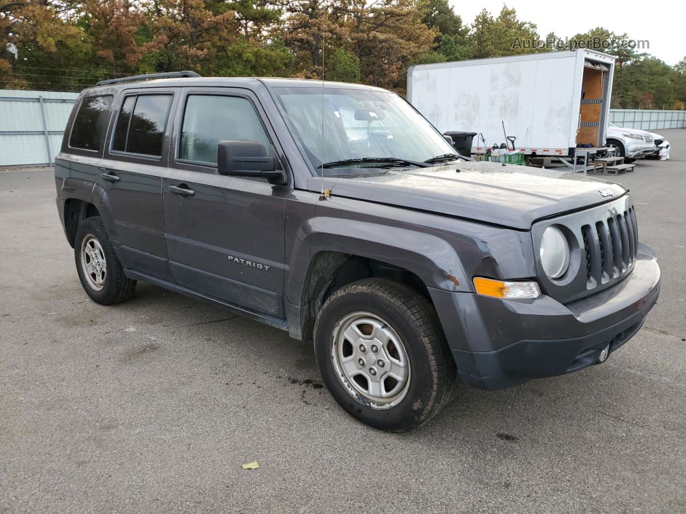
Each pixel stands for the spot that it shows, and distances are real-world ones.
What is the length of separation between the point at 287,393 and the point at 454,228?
1655 mm

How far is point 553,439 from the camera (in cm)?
316

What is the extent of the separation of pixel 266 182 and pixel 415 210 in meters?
1.09

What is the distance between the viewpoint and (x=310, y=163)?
11.4 ft

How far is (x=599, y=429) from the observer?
3.25 m

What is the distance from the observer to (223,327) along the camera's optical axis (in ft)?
15.9

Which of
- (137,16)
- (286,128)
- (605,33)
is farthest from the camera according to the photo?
(605,33)

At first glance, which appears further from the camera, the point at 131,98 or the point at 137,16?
the point at 137,16

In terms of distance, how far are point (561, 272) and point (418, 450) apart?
3.90 feet

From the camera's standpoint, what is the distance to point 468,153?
550 cm

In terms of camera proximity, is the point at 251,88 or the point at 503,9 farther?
the point at 503,9

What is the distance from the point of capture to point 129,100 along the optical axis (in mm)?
4734

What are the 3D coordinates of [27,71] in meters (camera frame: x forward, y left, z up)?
(29.22, 15.99, 9.42)

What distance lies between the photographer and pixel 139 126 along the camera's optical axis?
4.61 meters

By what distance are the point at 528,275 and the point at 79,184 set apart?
4.21 meters

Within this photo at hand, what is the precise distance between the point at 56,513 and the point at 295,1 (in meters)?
25.6

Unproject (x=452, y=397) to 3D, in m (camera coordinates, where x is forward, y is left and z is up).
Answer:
(3.07, -0.58, -0.75)

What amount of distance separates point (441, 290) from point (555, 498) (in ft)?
3.56

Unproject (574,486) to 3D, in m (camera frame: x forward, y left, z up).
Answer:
(2.74, -1.10, -1.09)

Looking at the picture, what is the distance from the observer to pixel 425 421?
3.03 metres

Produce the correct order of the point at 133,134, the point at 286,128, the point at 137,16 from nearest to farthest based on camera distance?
the point at 286,128 < the point at 133,134 < the point at 137,16

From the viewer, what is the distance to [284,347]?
14.6ft

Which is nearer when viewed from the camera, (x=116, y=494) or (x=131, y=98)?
(x=116, y=494)
